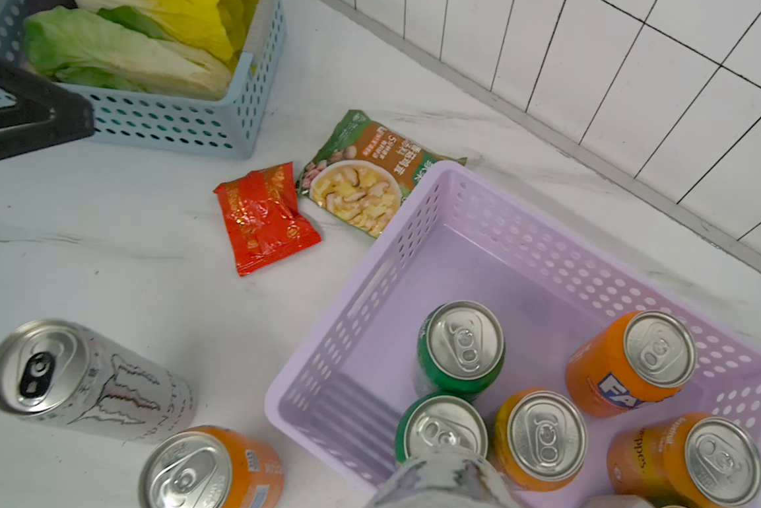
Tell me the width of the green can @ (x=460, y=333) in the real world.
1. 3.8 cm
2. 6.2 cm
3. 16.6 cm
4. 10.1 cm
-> 2.
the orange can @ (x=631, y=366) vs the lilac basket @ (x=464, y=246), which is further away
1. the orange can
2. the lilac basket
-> 2.
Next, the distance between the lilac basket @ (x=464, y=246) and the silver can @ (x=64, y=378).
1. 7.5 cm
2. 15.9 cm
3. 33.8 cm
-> 3.
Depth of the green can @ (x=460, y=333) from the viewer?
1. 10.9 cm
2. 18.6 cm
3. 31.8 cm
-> 3.
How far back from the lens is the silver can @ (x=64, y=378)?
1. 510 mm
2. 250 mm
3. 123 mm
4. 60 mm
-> 2.
